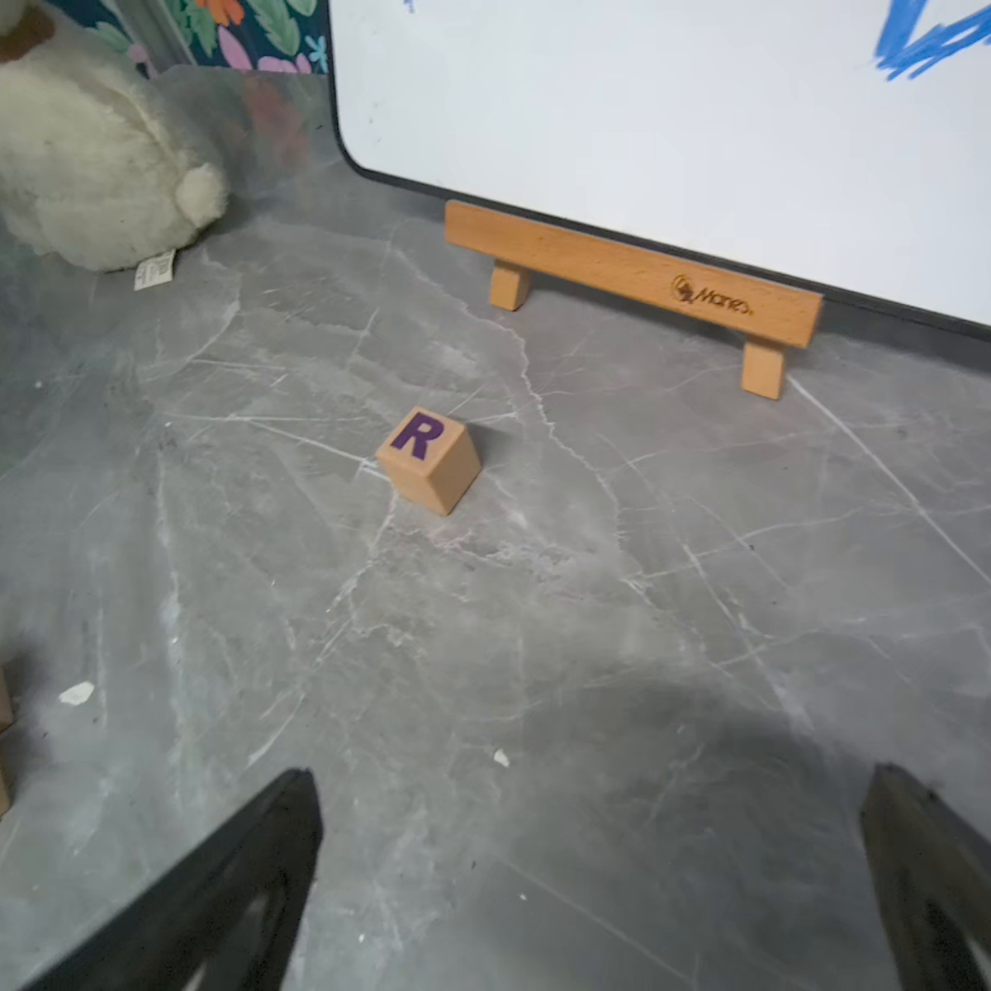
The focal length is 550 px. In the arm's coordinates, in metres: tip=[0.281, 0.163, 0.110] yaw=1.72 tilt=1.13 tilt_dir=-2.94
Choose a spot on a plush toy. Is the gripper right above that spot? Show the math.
Plush toy: at (101, 173)
Spot straight below the gripper: (614, 869)
Gap right in the picture: about -0.298 m
Gap up in the picture: about 0.328 m
Picture right, in the arm's axes = (cos(yaw), sin(yaw)) = (cos(1.72), sin(1.72)) = (-0.149, 0.989)
Picture up, in the arm's axes = (-sin(yaw), cos(yaw)) = (-0.989, -0.149)
Move = gap right * picture right + gap up * picture up = -0.298 * (-0.149, 0.989) + 0.328 * (-0.989, -0.149) = (-0.280, -0.344) m
New position = tip + move = (0.281, 0.163) + (-0.280, -0.344) = (0.001, -0.181) m
Length of the move = sqrt((-0.280)^2 + (-0.344)^2) = 0.444 m
Lined up (within 0.02 m)? 0.444 >= 0.02, so no
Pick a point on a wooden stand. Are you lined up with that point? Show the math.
Wooden stand: at (773, 311)
Spot straight below the gripper: (614, 869)
Gap right in the picture: about 0.075 m
Gap up in the picture: about 0.173 m
Picture right, in the arm's axes = (cos(yaw), sin(yaw)) = (cos(1.72), sin(1.72)) = (-0.149, 0.989)
Picture up, in the arm's axes = (-sin(yaw), cos(yaw)) = (-0.989, -0.149)
Move = gap right * picture right + gap up * picture up = 0.075 * (-0.149, 0.989) + 0.173 * (-0.989, -0.149) = (-0.182, 0.048) m
New position = tip + move = (0.281, 0.163) + (-0.182, 0.048) = (0.099, 0.211) m
Length of the move = sqrt((-0.182)^2 + 0.048^2) = 0.188 m
Lined up (within 0.02 m)? 0.188 >= 0.02, so no
